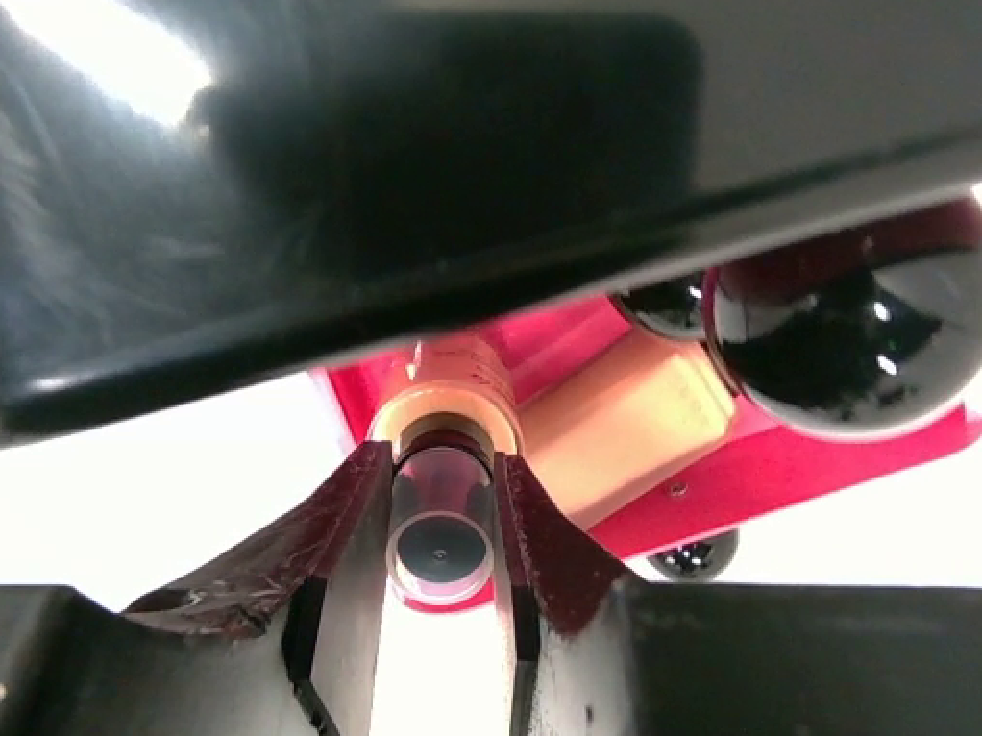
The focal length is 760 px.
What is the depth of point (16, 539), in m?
0.245
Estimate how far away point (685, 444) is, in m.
0.194
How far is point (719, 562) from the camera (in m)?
0.211
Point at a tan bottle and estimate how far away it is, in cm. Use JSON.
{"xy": [648, 408], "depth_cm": 19.2}
